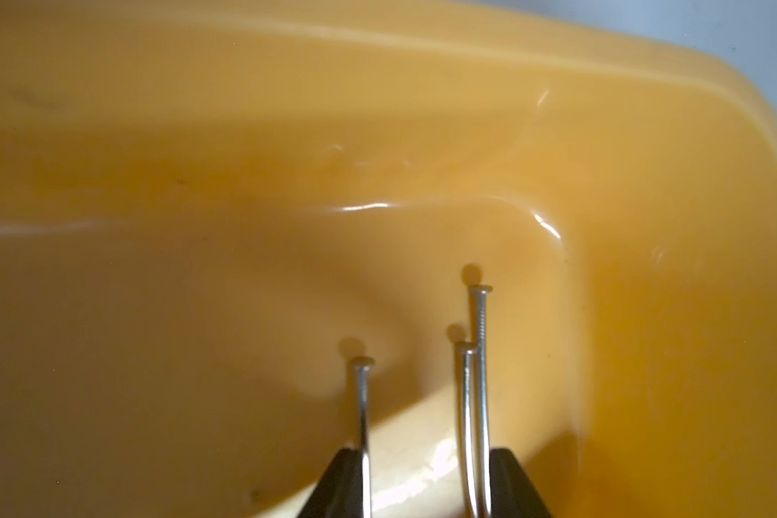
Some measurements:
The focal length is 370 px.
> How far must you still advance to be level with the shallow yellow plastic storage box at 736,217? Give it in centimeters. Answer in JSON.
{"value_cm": 1.7}
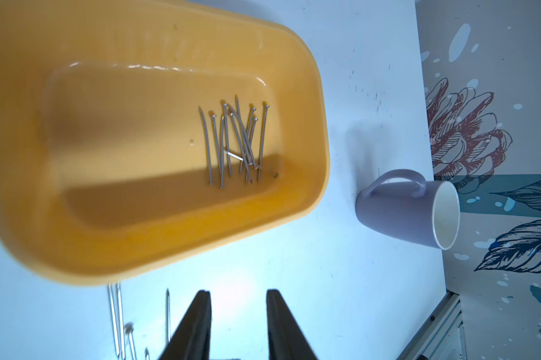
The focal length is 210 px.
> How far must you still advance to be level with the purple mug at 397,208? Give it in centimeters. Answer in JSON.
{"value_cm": 16.9}
